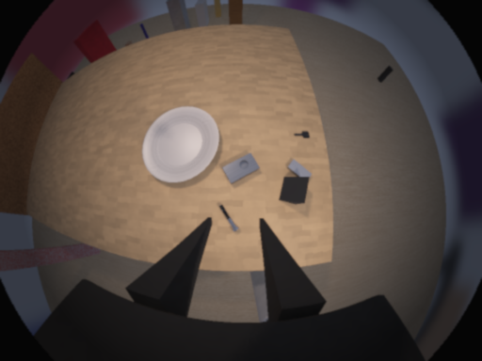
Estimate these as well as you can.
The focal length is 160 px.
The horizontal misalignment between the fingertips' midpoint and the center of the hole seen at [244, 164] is 13.1 cm.
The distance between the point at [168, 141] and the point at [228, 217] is 29.0 cm.
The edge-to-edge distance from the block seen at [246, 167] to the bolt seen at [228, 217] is 5.8 cm.
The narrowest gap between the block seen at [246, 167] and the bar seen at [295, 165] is 8.0 cm.
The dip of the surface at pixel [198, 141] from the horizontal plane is 2°.
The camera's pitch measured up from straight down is 11°.
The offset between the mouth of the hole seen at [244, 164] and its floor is 1.0 cm.
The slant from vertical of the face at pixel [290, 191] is 37°.
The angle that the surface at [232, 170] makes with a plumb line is 90°.
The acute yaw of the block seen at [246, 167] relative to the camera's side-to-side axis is 29°.
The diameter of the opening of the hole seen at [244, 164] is 2.4 cm.
